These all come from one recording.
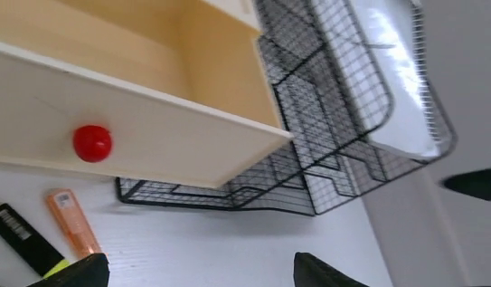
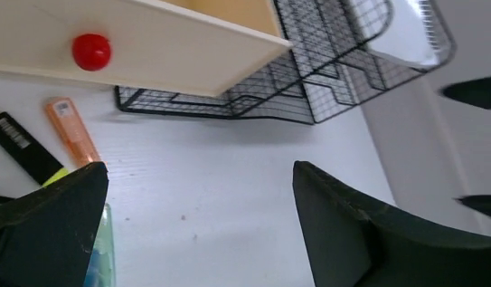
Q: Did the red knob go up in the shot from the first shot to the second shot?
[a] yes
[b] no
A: [a]
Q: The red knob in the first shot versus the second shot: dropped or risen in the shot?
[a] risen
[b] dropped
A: [b]
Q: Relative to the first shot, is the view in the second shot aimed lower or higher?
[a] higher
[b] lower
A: [b]
